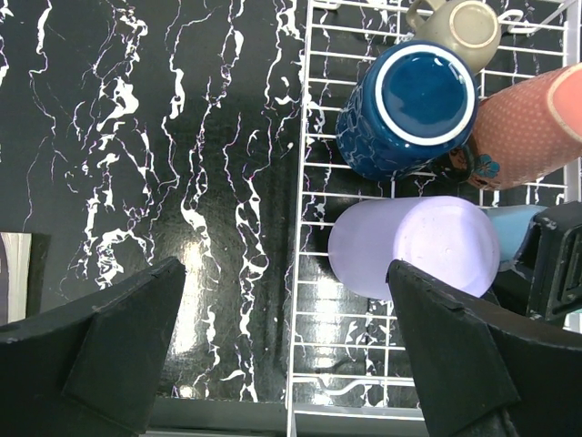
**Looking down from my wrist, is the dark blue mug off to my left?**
nope

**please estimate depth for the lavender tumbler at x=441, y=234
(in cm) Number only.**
18.8

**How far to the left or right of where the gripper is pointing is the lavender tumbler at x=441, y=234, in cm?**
8.1 to the right

